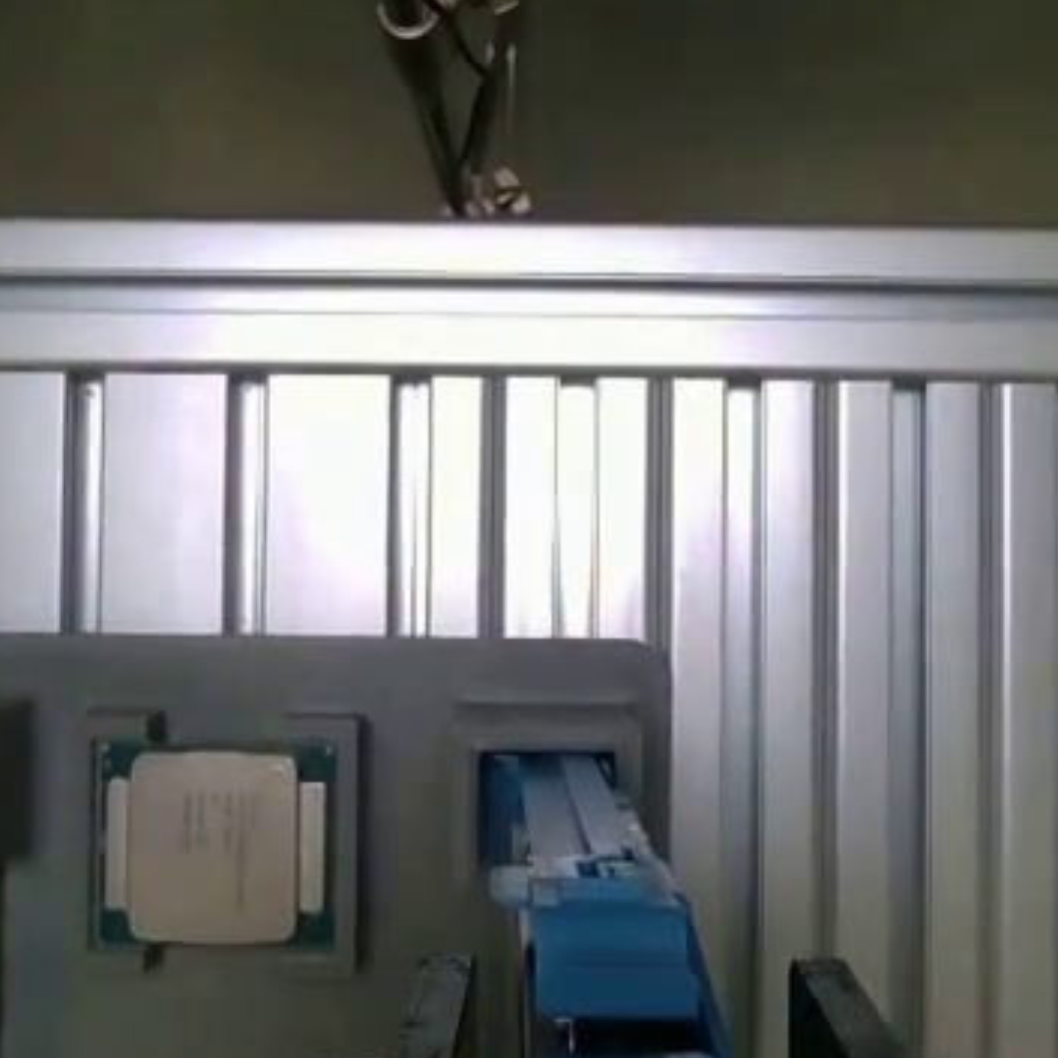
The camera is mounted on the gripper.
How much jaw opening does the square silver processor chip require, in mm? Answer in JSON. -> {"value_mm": 40}
